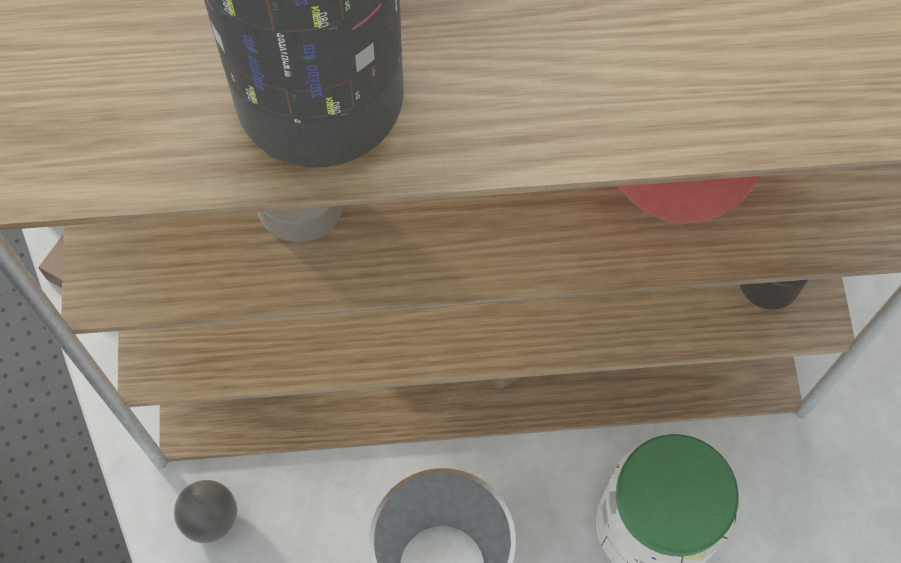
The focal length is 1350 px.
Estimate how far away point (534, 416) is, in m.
0.961
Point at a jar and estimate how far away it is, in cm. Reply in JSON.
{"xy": [668, 503], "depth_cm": 83.9}
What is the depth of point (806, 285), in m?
0.857
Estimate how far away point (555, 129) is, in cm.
59.7
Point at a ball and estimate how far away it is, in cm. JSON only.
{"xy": [205, 511], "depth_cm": 89.8}
